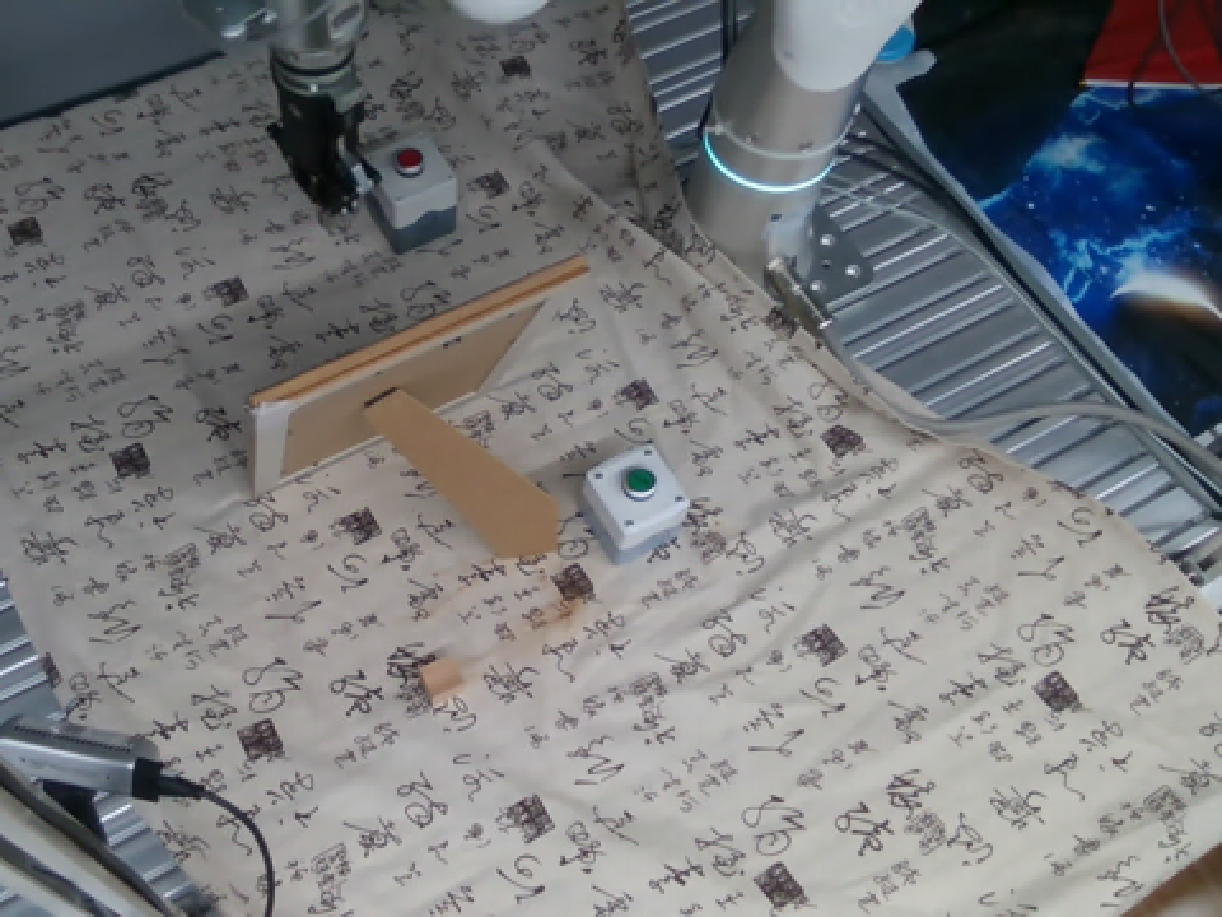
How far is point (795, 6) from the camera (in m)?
0.89
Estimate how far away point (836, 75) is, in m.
0.96
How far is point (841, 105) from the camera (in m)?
1.00
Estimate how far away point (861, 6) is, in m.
0.90
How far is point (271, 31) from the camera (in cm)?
91.7
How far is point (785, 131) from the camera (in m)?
1.02
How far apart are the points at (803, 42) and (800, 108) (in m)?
0.08
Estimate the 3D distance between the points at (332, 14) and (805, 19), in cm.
36.4
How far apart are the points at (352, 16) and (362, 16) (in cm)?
1.5
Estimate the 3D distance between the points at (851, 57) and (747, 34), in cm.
9.1
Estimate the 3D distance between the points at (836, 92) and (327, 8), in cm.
42.7
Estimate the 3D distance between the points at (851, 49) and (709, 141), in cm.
18.2
